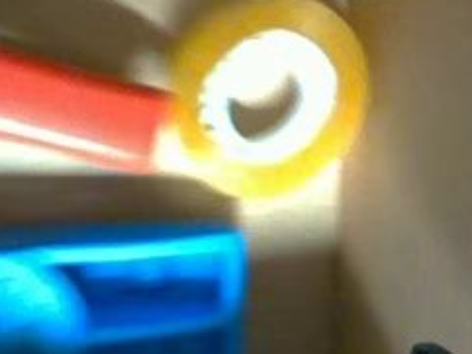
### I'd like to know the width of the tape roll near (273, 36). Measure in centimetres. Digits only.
5.4

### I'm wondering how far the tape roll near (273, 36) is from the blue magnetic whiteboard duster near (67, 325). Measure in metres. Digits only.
0.094

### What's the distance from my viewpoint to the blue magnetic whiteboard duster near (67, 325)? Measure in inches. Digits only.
6.6

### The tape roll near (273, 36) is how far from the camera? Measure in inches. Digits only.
6.6

